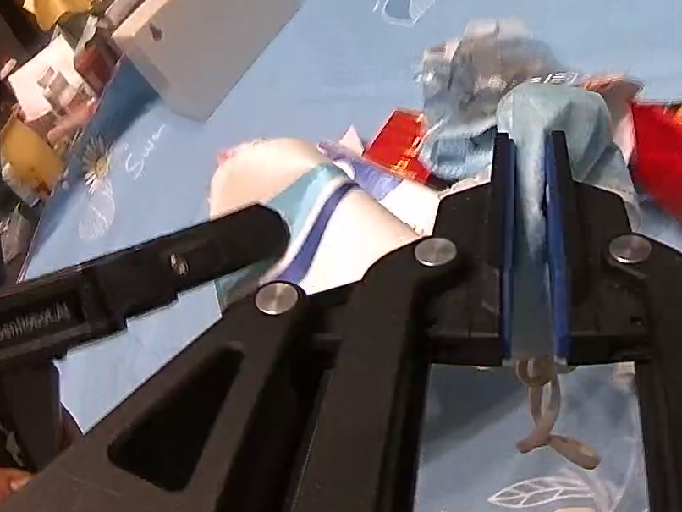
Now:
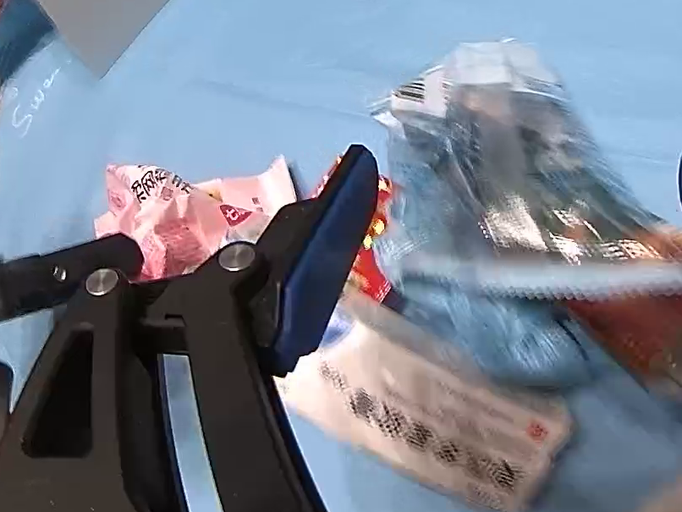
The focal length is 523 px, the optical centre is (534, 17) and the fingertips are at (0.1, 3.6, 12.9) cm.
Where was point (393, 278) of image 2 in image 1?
[431, 168]
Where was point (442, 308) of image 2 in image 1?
[461, 173]
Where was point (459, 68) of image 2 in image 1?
[465, 33]
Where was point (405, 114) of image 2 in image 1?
[433, 64]
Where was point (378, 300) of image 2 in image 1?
[422, 183]
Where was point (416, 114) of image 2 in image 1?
[439, 60]
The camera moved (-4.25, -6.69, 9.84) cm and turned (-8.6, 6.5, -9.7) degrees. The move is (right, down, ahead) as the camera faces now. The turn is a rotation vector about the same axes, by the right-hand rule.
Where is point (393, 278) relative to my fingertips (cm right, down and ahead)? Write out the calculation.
Match in image 1: (431, 168)
Lens distortion: too large to triangulate
Estimated depth ≈ 15.9 cm
Right of the camera ≈ -4.9 cm
Down from the camera ≈ 9.0 cm
From the fingertips = (right, down, depth) − fingertips = (-4.9, 9.0, 15.9) − (0.1, 3.6, 12.9) = (-5.0, 5.4, 3.0) cm
Would the fingertips close on that exact spot? no
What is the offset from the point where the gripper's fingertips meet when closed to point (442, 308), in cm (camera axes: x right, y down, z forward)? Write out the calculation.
Match in image 1: (461, 173)
Lens distortion: too large to triangulate
Estimated depth ≈ 15.3 cm
Right of the camera ≈ -3.1 cm
Down from the camera ≈ 9.7 cm
From the fingertips = (right, down, depth) − fingertips = (-3.1, 9.7, 15.3) − (0.1, 3.6, 12.9) = (-3.2, 6.1, 2.4) cm
Would the fingertips close on that exact spot? no
